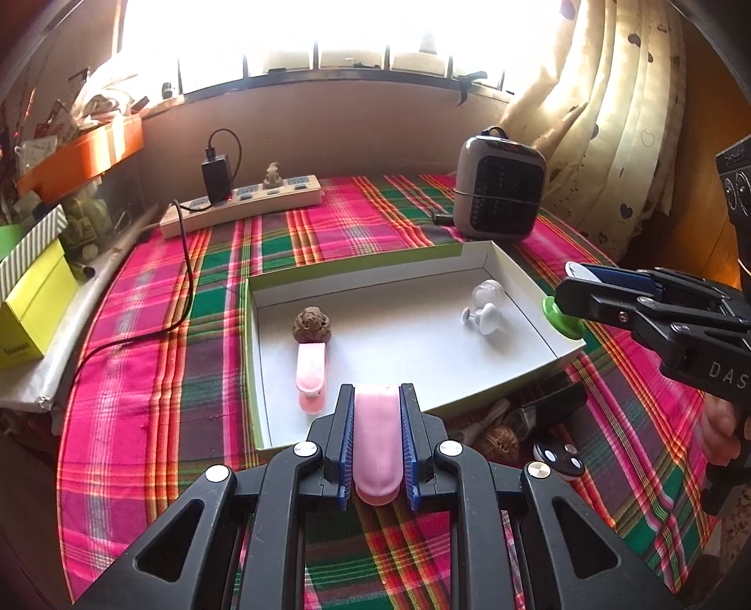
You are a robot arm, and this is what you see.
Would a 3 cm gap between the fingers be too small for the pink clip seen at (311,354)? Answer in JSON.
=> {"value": false}
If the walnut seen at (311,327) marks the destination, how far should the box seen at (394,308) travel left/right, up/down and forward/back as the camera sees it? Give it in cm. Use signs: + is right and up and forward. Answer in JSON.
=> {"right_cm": -6.1, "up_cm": -1.5, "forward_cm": -5.1}
